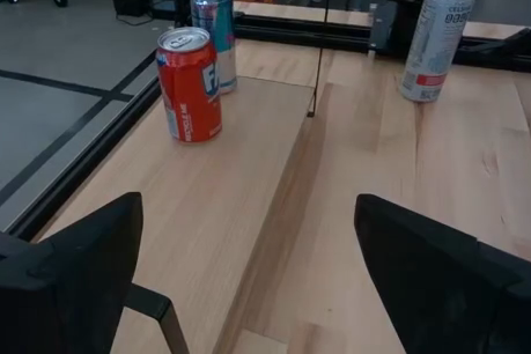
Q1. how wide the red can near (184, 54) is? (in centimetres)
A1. Around 6.1 centimetres across.

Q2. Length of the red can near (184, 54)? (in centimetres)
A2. Roughly 12.7 centimetres.

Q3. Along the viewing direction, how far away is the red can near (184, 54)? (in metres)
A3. Somewhere near 0.372 metres.

